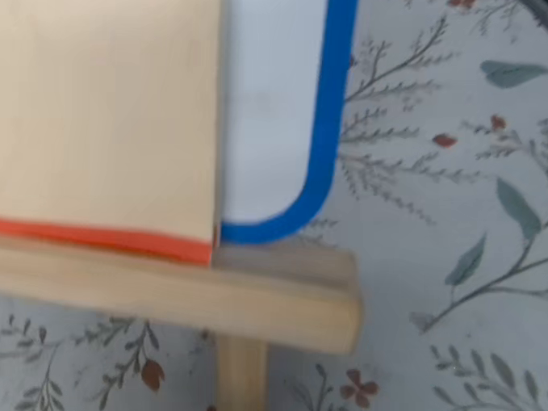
From the viewpoint of this photo, pixel [176, 167] is 11 centimetres away.
The depth of the wooden easel located at [5, 262] is 13 centimetres.
From the viewpoint of this photo, pixel [93, 127] is 11 centimetres away.
The distance from the camera to pixel [352, 303] is 13 centimetres.
Pixel [473, 155] has a depth from the camera of 27 centimetres.
